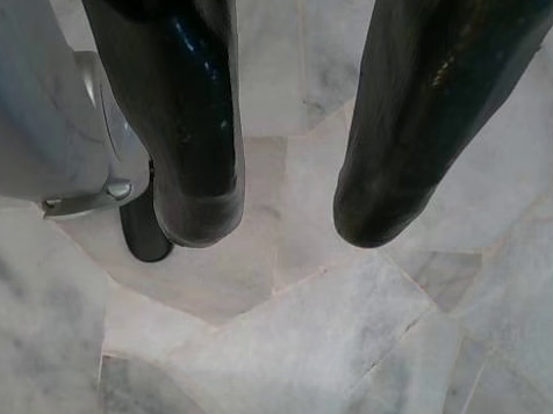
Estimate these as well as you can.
point x=180, y=399 camera distance:
58.2 cm
point x=332, y=327 camera depth:
61.4 cm
point x=152, y=368 z-depth:
58.0 cm
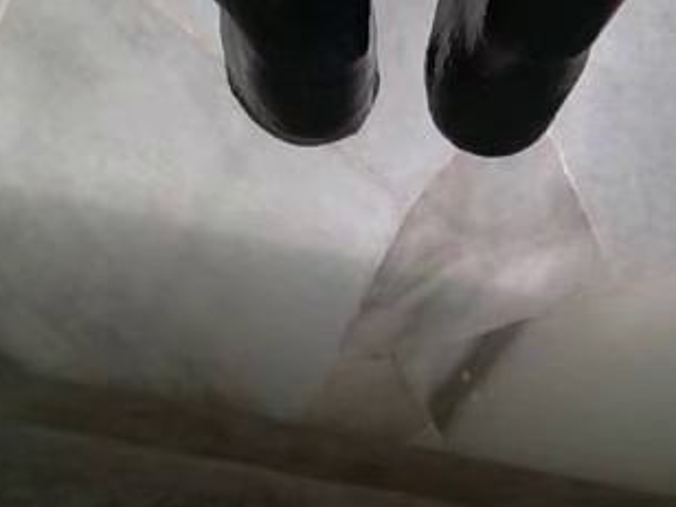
point x=521, y=314 camera distance:
63.0 cm
point x=554, y=23 camera depth:
6.8 cm
point x=609, y=198 z-depth:
60.8 cm
